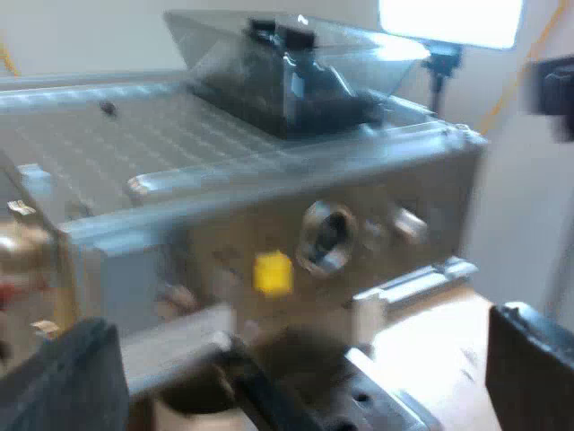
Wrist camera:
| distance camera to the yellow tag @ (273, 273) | 308 mm |
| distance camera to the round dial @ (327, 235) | 335 mm |
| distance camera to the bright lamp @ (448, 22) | 1126 mm |
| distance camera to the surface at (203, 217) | 268 mm |
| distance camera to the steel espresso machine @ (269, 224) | 299 mm |
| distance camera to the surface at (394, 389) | 540 mm |
